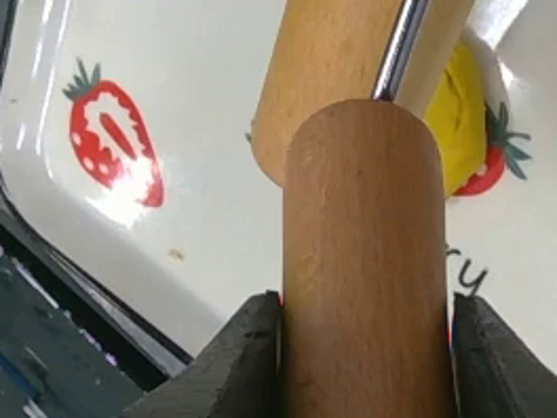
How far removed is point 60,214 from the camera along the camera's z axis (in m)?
0.426

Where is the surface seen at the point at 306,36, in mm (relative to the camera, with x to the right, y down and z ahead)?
(7, -38, 201)

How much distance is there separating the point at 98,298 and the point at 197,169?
0.350 feet

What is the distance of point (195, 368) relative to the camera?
4.37 inches

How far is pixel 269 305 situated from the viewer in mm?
137

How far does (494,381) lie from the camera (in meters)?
0.101

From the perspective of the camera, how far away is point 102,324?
0.444 m

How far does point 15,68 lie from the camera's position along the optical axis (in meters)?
0.419

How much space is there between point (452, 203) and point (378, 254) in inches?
6.85

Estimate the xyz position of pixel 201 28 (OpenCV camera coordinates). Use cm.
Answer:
(-2.8, -6.9, 35.3)

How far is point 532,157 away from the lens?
28.3cm

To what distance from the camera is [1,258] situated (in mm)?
473

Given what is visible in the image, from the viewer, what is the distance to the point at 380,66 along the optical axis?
0.181m

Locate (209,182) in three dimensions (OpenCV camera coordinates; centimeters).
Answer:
(-2.6, -1.0, 37.0)

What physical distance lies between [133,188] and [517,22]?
18.8 cm
